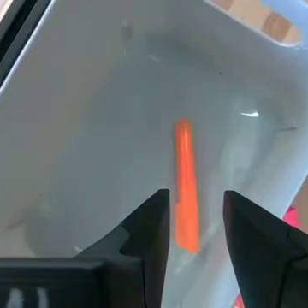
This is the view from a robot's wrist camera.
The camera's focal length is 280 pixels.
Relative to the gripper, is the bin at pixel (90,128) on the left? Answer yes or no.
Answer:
yes
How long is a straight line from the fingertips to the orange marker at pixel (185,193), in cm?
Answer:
6.7 centimetres
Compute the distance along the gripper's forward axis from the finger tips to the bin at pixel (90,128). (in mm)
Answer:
77 millimetres
